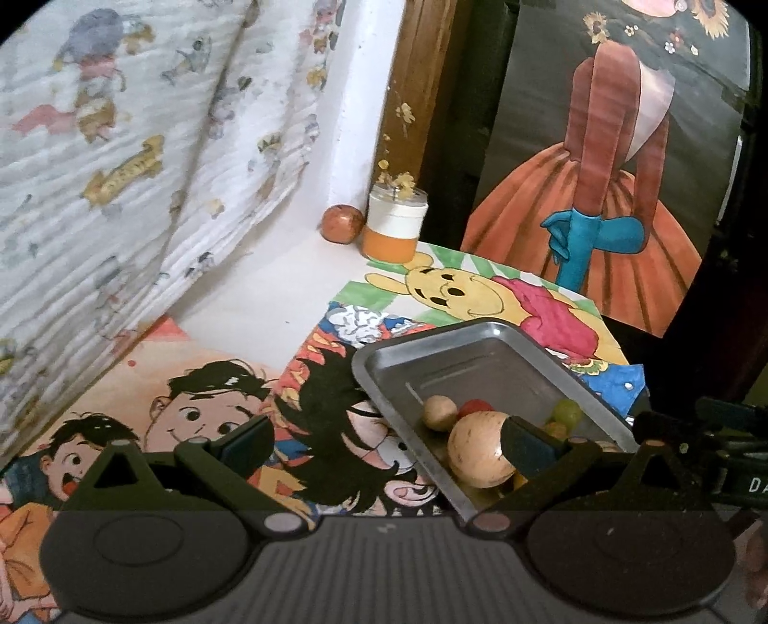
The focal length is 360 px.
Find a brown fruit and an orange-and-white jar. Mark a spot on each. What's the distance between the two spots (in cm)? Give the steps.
Brown fruit: at (342, 222), depth ≈ 51.6 cm
Orange-and-white jar: at (393, 226), depth ≈ 47.5 cm
Offset across the image ≈ 7.8 cm
Depth offset = 51.6 − 47.5 = 4.1 cm
Straight-line distance = √(offset across the image² + depth offset²) = √(7.8² + 4.1²) = 8.8 cm
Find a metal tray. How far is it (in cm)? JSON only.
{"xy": [489, 360], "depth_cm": 35.0}
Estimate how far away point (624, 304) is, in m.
0.728
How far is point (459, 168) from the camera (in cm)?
70.0
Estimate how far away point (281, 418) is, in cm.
24.4
